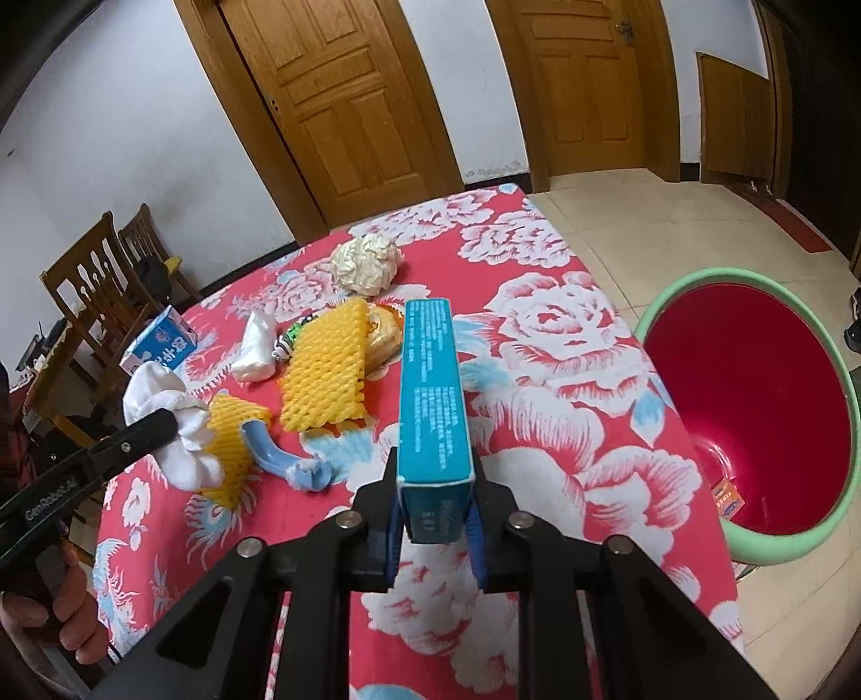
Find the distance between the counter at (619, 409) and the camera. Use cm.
Roughly 14.8 cm.

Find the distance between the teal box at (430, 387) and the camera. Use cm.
Roughly 10.4 cm.

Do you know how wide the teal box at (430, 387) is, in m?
0.019 m, roughly.

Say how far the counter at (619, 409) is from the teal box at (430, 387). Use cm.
About 10.7 cm apart.

